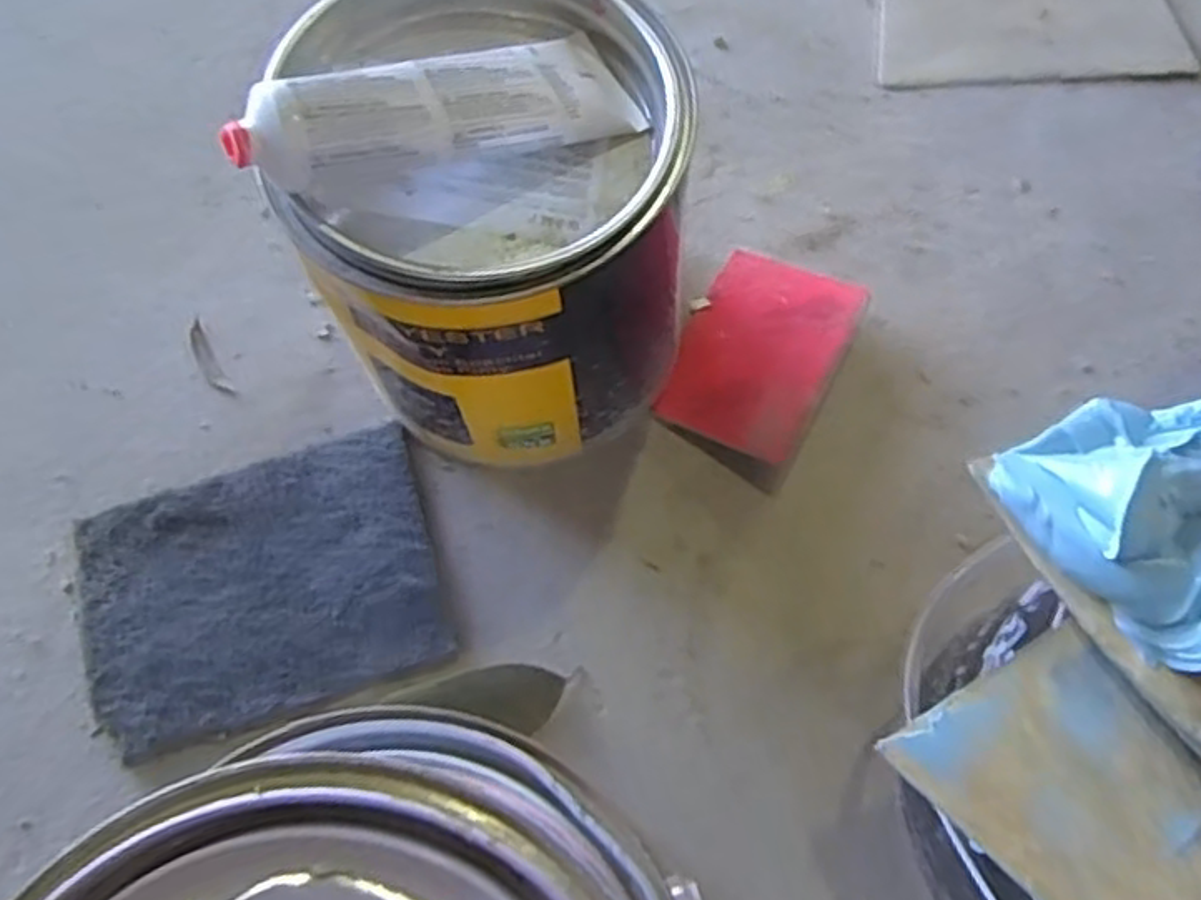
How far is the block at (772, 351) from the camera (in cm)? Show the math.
Opposite edges: (798, 266), (711, 449)
True size ≈ 9.6 cm
Apparent size = √((798 − 711)² + (449 − 266)²) = 203 px
Focal length ≈ 990 px
Distance from the camera = focal length × true size / apparent size = 990 × 9.6 / 203 = 46.8 cm
